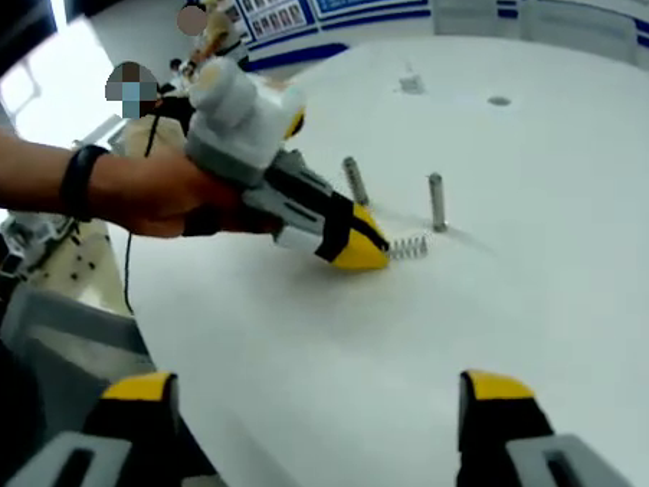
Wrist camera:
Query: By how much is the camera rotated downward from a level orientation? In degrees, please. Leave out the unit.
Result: 42
